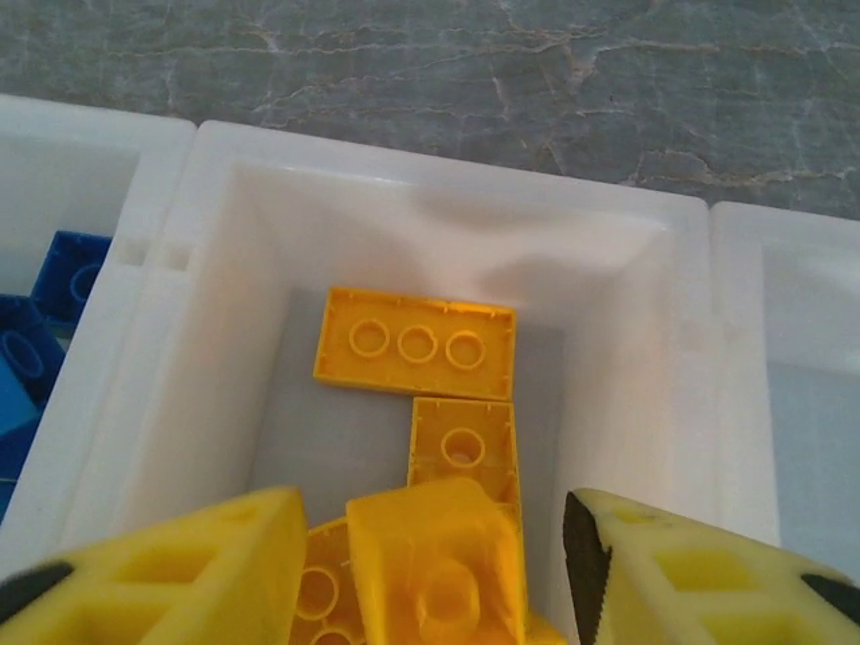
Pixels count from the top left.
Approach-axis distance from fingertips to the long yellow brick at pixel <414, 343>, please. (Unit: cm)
I'd say 8.4 cm.

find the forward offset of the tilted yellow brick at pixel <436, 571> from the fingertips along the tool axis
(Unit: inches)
Roughly 0.3 in.

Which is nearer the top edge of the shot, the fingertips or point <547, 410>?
Point <547, 410> is nearer the top of the shot than the fingertips.

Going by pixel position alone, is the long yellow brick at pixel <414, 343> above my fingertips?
Yes.

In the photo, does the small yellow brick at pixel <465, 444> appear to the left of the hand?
no

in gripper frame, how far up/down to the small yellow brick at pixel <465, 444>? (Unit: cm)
Move the gripper 3.3 cm down.

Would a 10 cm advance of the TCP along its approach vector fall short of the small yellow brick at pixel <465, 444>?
no

